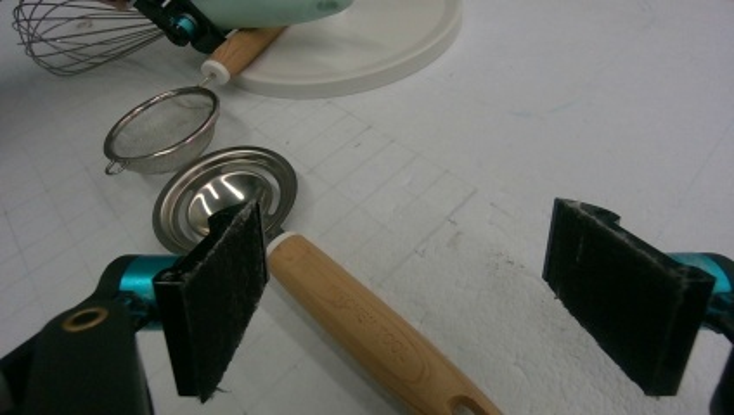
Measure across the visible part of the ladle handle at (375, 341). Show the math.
Physical size ≈ 2.2 cm
Edges: (357, 360), (399, 317)
Apparent size = √((399 − 357)² + (360 − 317)²) = 60 px
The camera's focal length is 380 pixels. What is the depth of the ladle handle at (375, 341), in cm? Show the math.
Distance from the camera = focal length × physical size / apparent size = 380 × 2.2 / 60 = 13.9 cm
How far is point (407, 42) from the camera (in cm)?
26.3
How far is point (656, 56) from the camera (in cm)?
24.1
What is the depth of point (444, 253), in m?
0.172
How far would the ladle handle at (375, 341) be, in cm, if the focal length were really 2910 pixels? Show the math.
Distance from the camera = focal length × physical size / apparent size = 2910 × 2.2 / 60 = 106.7 cm
